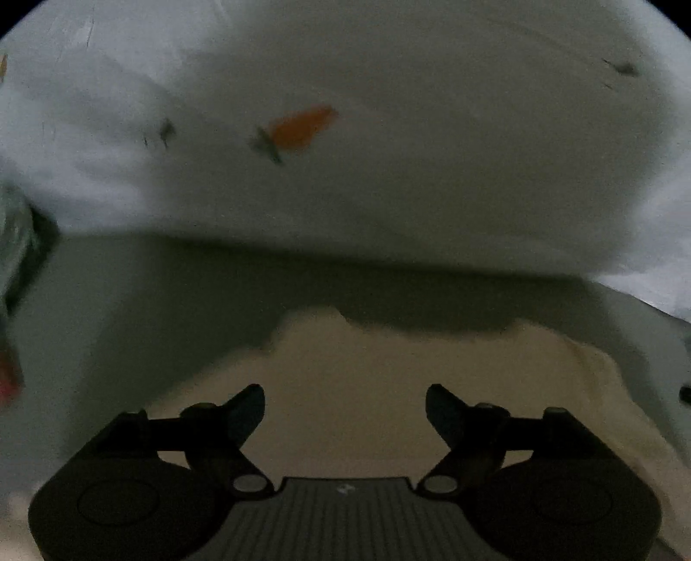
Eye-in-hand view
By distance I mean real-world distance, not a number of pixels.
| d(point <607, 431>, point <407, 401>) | 22.1 centimeters |
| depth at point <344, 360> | 25.3 centimeters |
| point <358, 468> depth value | 19.3 centimeters |
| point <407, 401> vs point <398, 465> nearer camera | point <398, 465> |
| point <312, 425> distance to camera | 21.2 centimeters |
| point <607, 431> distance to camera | 21.9 centimeters |
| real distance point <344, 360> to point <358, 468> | 8.8 centimeters |
